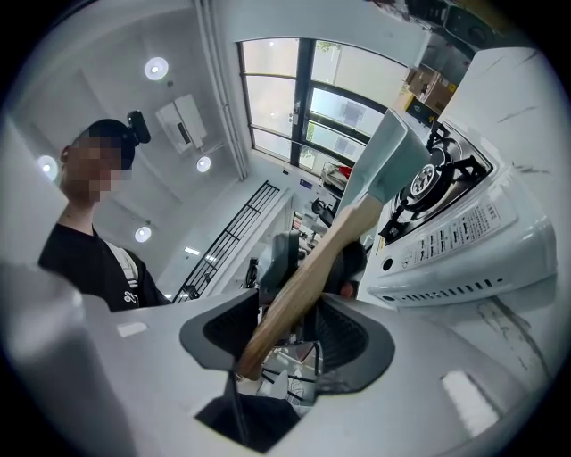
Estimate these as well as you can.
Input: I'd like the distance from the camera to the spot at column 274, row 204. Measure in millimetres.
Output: around 5126 millimetres
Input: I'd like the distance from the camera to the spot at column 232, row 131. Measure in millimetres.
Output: around 3704 millimetres
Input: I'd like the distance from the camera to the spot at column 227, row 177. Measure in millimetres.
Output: around 5634 millimetres
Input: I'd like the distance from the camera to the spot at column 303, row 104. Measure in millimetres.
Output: around 2569 millimetres
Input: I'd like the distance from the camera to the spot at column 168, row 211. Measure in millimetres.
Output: around 4401 millimetres
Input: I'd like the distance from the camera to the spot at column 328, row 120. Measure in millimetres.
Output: around 2664 millimetres
